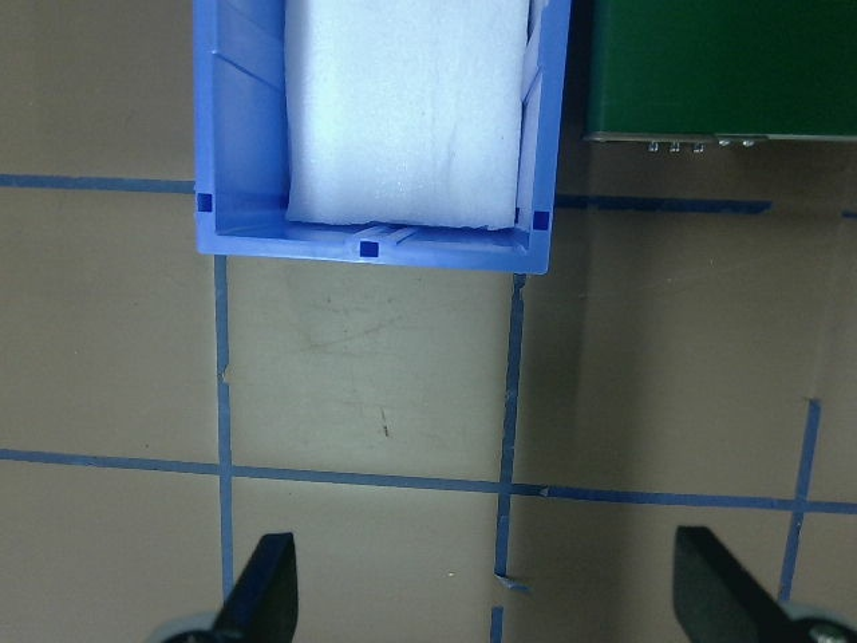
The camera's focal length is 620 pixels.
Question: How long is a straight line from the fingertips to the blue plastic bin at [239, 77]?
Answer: The blue plastic bin sits 0.319 m from the gripper's fingertips.

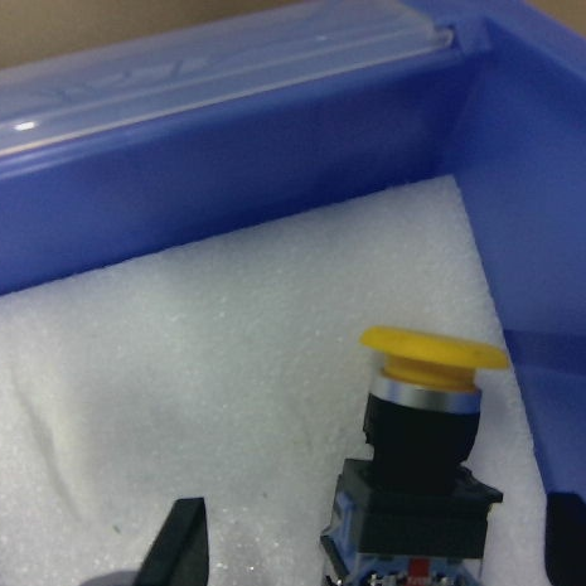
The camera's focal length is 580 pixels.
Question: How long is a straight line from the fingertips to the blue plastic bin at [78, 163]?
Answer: The blue plastic bin sits 0.115 m from the gripper's fingertips.

